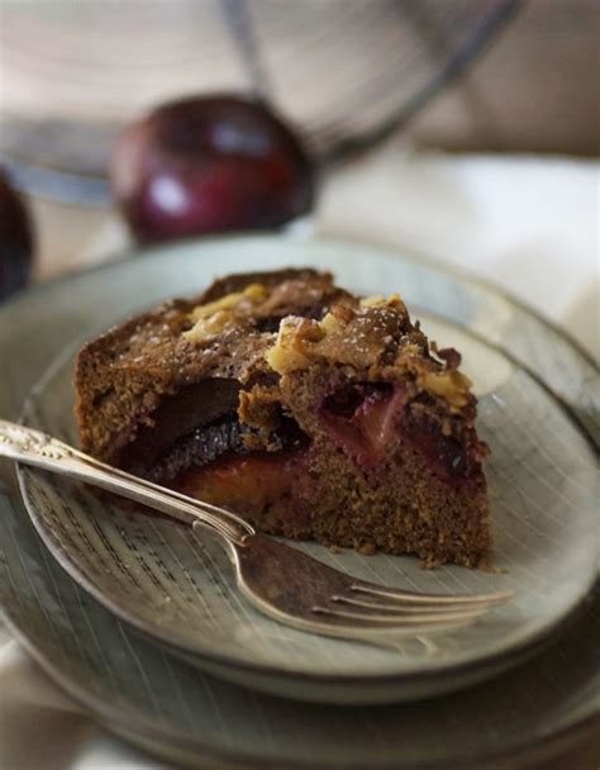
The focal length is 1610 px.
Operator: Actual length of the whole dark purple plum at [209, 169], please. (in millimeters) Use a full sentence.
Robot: The true length of the whole dark purple plum at [209, 169], not its pixel size, is 60 mm.
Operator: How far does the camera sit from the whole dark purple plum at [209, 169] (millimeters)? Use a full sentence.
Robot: Measured from the camera, the whole dark purple plum at [209, 169] is 475 mm away.
